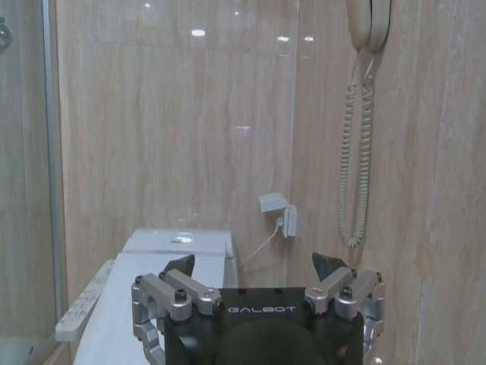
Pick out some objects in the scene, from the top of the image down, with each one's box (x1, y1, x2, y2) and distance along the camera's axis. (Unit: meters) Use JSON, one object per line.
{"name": "beige corded telephone", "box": [338, 0, 391, 250], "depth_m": 0.475}
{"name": "glass shower door", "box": [0, 0, 55, 364], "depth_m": 1.056}
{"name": "white toilet", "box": [74, 230, 238, 365], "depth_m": 0.652}

